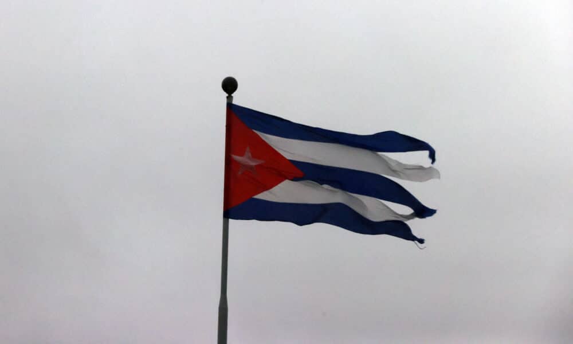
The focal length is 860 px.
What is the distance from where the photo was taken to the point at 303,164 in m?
23.0

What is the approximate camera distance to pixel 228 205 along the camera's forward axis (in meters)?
22.1

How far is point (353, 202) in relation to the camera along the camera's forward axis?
23406 mm

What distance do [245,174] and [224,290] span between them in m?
3.08

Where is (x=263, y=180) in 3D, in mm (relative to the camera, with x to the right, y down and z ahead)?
(-591, 232, 22516)

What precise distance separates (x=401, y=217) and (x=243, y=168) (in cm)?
450

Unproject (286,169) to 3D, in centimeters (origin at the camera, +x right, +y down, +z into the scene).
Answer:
(-1, -5, 2280)

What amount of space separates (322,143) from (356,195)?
67.8 inches

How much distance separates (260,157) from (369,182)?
311cm

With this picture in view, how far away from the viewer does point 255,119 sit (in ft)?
74.0

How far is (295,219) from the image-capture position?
22.8 m

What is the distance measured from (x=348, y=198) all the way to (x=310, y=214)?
1.21m

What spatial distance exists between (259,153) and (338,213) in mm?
2729

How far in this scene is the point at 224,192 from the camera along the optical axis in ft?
72.6

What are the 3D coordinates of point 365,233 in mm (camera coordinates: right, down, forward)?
(2130, 1650, 23297)

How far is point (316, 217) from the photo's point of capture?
907 inches

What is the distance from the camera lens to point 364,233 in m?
23.3

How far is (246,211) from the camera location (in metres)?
22.2
